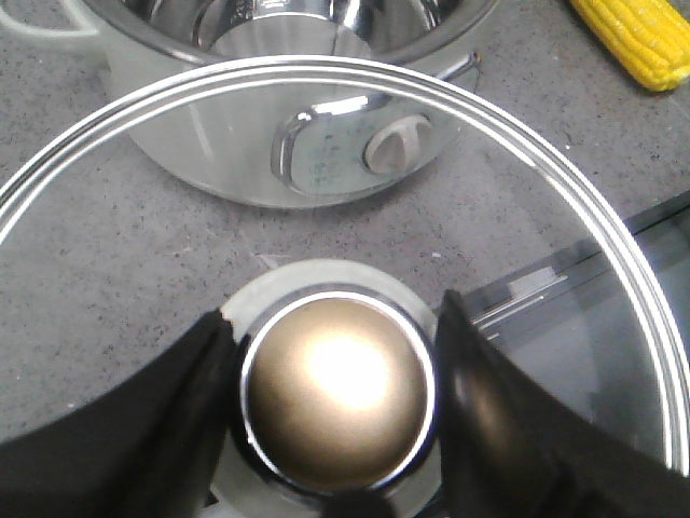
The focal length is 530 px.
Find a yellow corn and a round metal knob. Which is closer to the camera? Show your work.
Yellow corn: at (645, 32), depth ≈ 40.4 cm
Round metal knob: at (339, 391), depth ≈ 10.5 cm
Comparison: 10.5 < 40.4
Closer to the camera: round metal knob
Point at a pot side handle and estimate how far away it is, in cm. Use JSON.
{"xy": [80, 40], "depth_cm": 25.2}
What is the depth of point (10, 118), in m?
0.37
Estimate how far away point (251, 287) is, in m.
0.12
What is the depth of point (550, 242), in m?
0.35
